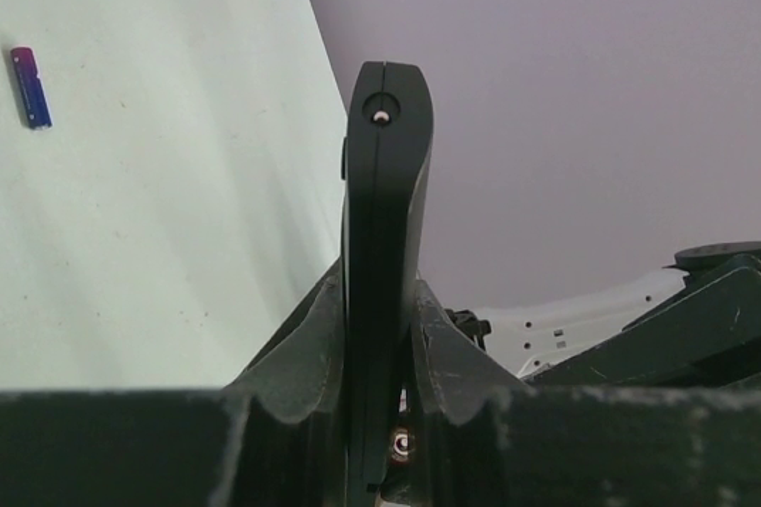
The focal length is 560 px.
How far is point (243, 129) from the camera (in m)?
0.492
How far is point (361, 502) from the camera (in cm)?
12.0
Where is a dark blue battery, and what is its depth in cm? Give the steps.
Position in the image: (22, 54)
Endpoints: (20, 47), (41, 129)
Span in the image = √((41 − 20)² + (129 − 47)²) = 85 px
Real span ≈ 4.5 cm
Depth = focal length × real span ÷ span in the image = 560 × 4.5 ÷ 85 = 29.6 cm
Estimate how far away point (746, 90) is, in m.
0.651
